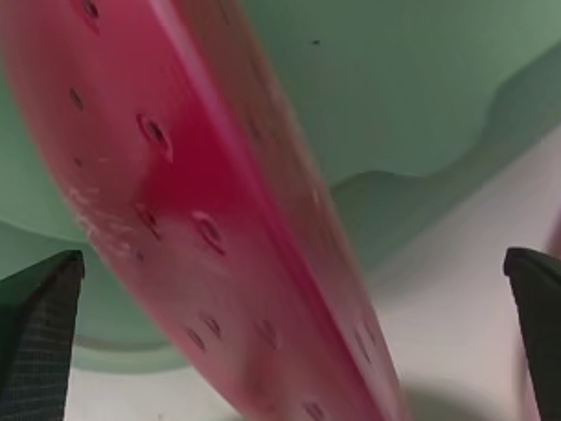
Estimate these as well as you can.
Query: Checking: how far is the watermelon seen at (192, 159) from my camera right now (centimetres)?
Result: 9.3 centimetres
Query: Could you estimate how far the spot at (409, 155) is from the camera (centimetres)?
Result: 18.3 centimetres
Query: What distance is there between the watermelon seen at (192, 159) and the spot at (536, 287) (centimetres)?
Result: 6.0 centimetres
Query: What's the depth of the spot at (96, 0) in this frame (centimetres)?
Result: 8.8 centimetres
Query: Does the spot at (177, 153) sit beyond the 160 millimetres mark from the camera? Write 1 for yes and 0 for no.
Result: 0
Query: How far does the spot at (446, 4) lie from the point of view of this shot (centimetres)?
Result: 17.1 centimetres
